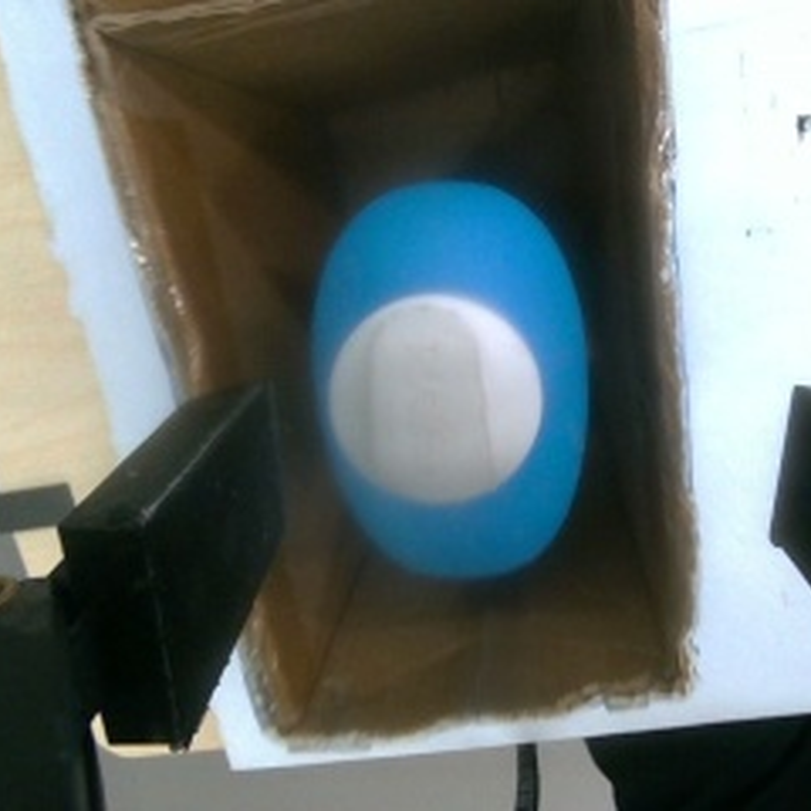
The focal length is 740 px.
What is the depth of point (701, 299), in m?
0.292
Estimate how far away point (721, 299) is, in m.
0.292
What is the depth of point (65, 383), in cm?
33.8
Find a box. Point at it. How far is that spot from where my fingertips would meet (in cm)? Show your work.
Where the fingertips would meet: at (519, 454), depth ≈ 11.4 cm
Box: at (278, 106), depth ≈ 22.4 cm
Forward = object depth − fingertip depth = 22.4 − 11.4 = 11.0 cm
Right of the fingertips ≈ -6.4 cm
Down from the fingertips ≈ -9.9 cm
Distance = √(forward² + right² + down²) = √(11.0² + (-6.4)² + (-9.9)²) = 16.1 cm
